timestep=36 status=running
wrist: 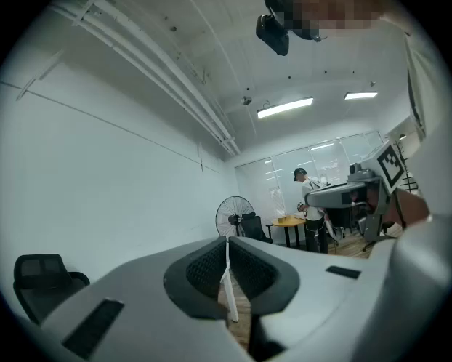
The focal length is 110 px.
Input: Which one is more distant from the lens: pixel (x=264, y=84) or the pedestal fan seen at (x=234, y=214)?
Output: pixel (x=264, y=84)
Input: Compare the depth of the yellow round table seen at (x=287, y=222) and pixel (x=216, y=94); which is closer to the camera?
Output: the yellow round table seen at (x=287, y=222)
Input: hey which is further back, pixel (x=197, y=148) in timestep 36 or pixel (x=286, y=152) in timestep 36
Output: pixel (x=286, y=152) in timestep 36
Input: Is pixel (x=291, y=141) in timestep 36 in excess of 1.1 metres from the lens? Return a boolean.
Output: true
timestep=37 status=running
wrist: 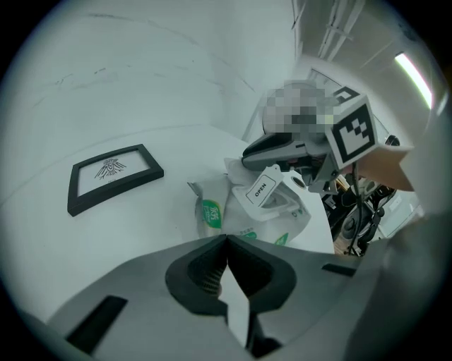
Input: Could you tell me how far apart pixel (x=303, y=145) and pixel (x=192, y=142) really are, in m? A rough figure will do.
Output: 0.3 metres
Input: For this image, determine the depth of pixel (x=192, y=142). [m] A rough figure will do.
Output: 0.3 metres
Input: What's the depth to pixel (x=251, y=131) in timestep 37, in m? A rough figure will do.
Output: 1.2 metres
